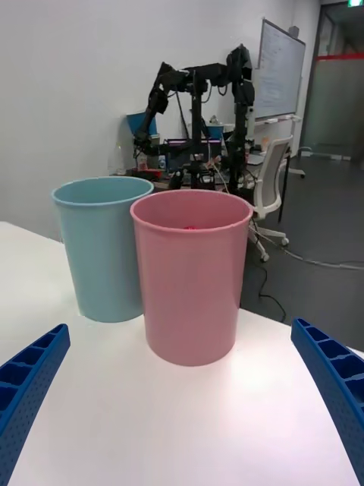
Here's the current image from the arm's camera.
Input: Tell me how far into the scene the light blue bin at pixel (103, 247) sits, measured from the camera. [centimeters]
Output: 45.7 cm
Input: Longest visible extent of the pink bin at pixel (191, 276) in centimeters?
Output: 26.7 cm
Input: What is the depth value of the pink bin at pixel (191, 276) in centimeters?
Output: 36.3 cm
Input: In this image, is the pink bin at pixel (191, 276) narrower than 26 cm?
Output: yes
